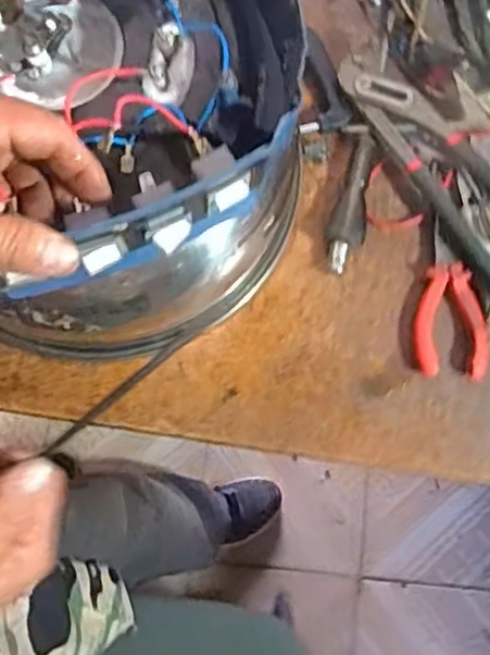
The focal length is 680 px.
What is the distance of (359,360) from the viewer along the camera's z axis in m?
0.515

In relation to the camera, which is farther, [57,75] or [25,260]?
[57,75]

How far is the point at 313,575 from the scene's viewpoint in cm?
124.3

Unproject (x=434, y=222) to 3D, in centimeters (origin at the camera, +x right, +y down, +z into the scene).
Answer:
(15.0, -8.3, 52.5)

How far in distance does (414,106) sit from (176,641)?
1.053 metres

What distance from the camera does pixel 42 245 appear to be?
0.308 meters

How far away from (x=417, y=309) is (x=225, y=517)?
0.766 metres

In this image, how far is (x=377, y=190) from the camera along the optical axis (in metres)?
0.548

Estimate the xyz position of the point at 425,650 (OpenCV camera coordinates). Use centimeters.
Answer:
(32.3, 57.3, 122.4)

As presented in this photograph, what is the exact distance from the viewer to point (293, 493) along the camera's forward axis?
1.275 meters

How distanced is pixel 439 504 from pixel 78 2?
3.658 ft

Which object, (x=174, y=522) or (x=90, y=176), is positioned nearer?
(x=90, y=176)

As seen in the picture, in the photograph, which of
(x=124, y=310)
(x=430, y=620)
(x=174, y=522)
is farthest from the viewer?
(x=430, y=620)

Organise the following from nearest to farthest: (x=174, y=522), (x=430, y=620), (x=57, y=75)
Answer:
1. (x=57, y=75)
2. (x=174, y=522)
3. (x=430, y=620)

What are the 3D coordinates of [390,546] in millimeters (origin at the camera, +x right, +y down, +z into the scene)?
(269, 402, 1257)

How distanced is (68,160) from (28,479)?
6.25 inches

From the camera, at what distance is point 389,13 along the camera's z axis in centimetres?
57.1

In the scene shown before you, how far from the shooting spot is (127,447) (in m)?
1.302

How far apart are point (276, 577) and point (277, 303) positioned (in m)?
0.853

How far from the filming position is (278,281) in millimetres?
530

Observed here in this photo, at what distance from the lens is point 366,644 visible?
1213 mm

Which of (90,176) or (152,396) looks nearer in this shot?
(90,176)

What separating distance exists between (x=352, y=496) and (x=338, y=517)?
0.147ft
